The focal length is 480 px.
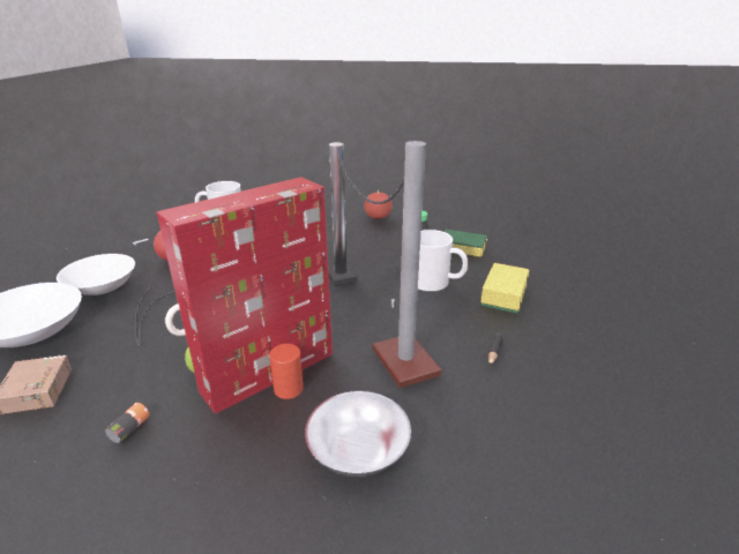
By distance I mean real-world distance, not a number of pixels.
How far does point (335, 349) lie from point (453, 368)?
19.7 centimetres

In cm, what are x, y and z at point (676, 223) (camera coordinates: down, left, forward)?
(-14.2, -80.9, 126.4)

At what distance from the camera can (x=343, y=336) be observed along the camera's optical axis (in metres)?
0.835

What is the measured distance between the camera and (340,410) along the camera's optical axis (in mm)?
655

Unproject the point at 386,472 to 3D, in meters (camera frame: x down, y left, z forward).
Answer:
(0.242, -0.021, 0.593)

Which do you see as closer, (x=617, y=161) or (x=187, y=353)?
(x=187, y=353)

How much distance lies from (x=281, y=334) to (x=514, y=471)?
14.27 inches

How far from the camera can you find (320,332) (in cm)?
75.3

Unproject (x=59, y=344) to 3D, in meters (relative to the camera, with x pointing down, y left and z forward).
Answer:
(0.115, 0.528, 0.816)

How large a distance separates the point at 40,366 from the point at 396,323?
566 mm

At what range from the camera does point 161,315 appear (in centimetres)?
89.1

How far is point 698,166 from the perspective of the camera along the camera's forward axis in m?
1.702

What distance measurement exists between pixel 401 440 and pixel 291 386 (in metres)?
0.181

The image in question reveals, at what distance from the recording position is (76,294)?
2.883 feet

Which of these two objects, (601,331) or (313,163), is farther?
(313,163)

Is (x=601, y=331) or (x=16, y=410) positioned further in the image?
(x=601, y=331)

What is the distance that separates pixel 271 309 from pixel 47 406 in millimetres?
354

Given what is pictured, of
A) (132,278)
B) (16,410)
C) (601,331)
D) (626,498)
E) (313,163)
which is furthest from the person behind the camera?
(313,163)

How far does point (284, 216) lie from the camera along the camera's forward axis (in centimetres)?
62.5

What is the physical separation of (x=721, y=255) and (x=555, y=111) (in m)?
1.712

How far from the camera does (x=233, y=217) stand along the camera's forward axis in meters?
0.578

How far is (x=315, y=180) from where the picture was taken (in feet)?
5.157

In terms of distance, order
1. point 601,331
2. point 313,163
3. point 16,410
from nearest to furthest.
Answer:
1. point 16,410
2. point 601,331
3. point 313,163
